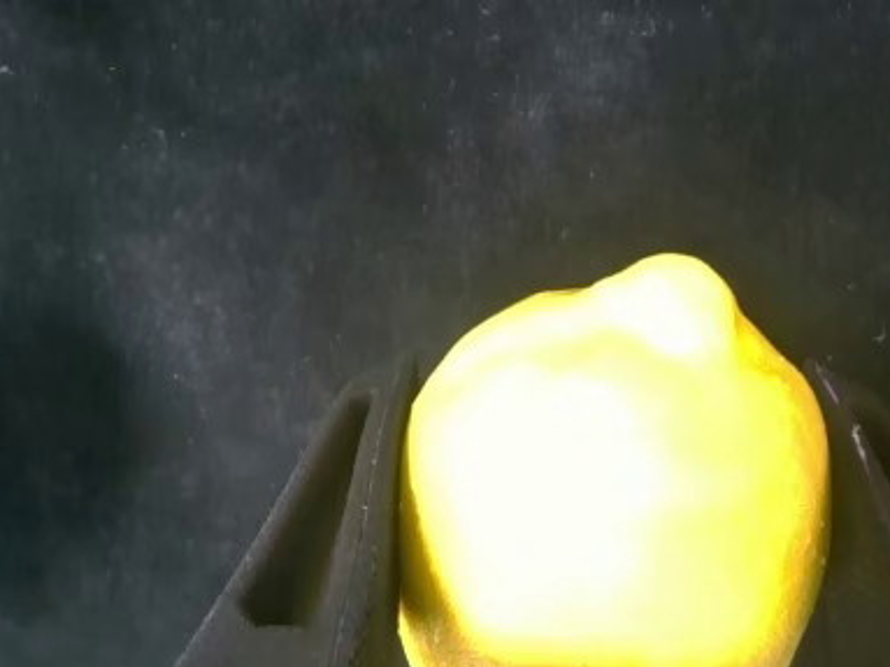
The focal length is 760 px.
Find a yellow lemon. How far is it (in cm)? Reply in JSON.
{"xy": [616, 449], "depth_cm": 9.6}
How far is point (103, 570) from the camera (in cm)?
16.1
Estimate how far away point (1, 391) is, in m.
0.144
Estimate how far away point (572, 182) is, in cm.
11.9
